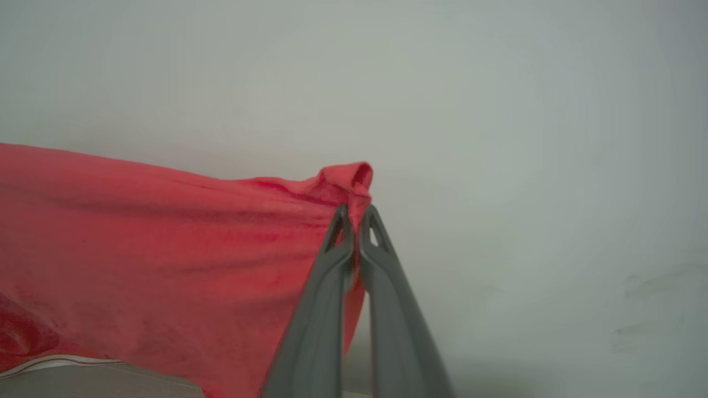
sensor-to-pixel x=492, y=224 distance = 29.7 cm
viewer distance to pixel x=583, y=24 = 20.6 cm
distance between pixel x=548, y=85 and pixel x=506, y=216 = 13.3 cm
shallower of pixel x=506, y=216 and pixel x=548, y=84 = Pixel x=548, y=84
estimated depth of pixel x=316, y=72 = 23.8 cm
